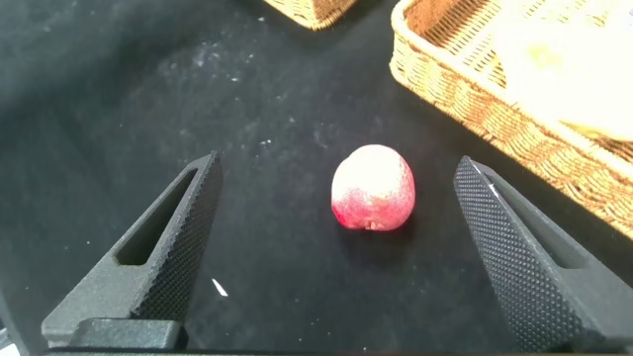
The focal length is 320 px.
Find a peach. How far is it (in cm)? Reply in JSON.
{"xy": [373, 188], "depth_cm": 24.0}
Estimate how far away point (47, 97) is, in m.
0.43
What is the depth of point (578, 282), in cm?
7.4
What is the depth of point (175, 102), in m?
0.39
